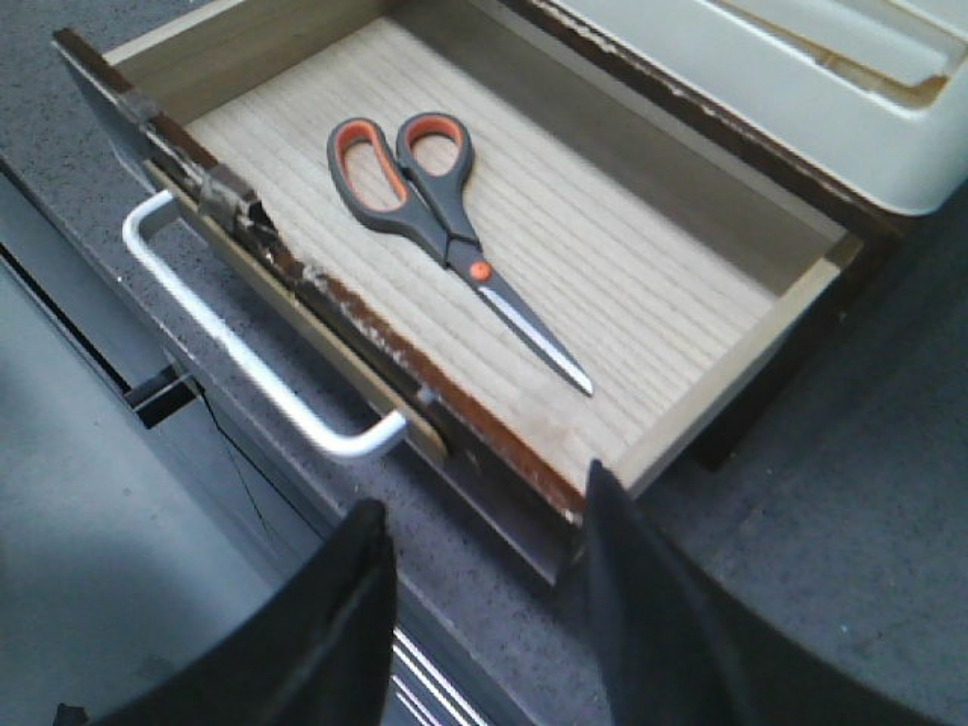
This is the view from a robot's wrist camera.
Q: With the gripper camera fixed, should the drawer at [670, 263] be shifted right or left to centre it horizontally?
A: left
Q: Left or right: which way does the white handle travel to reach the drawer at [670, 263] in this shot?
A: right
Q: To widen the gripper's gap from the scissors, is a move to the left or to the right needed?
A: right
